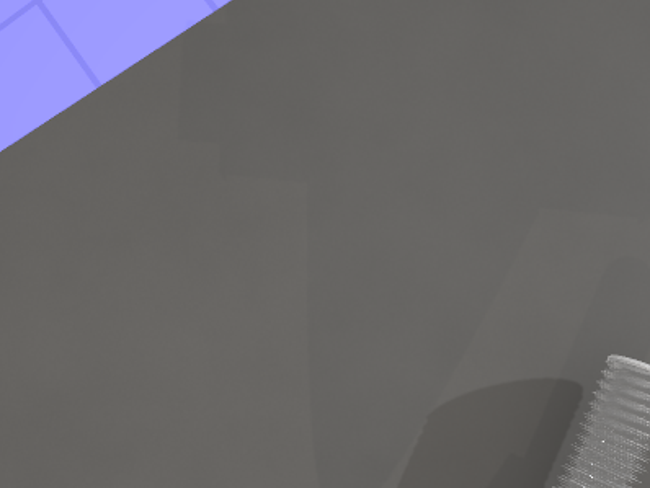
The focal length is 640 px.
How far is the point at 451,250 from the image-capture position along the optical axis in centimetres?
16.1

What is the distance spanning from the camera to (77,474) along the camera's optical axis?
0.15 m

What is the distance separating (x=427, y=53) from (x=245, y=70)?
4.7 centimetres

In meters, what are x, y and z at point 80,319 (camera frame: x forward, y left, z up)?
(0.161, 0.063, -0.019)

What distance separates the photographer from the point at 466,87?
16.7 centimetres

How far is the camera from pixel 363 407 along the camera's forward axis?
155 mm

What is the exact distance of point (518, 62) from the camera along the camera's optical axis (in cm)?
16.8

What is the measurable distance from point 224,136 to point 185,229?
0.03 m

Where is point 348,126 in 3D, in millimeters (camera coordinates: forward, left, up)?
(167, -6, 30)

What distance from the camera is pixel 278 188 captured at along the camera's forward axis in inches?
6.50

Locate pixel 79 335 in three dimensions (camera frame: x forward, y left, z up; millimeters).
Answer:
(161, 63, -23)

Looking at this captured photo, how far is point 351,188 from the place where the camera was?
164 mm

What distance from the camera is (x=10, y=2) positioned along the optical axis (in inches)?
6.97

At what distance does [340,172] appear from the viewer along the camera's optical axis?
0.541ft
